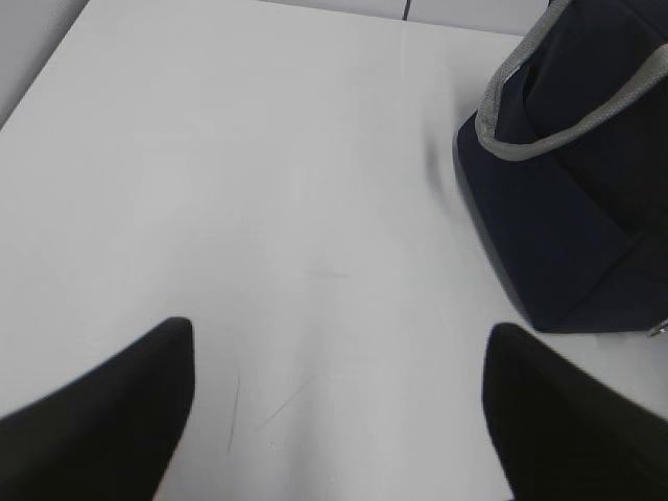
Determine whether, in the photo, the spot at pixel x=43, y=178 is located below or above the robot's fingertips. above
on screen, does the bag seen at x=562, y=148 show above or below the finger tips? above
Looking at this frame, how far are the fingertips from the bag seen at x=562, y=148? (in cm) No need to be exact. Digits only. 31
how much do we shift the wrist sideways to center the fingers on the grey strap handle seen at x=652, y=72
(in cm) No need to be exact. right 18
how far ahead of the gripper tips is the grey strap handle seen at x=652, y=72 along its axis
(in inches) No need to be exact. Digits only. 9
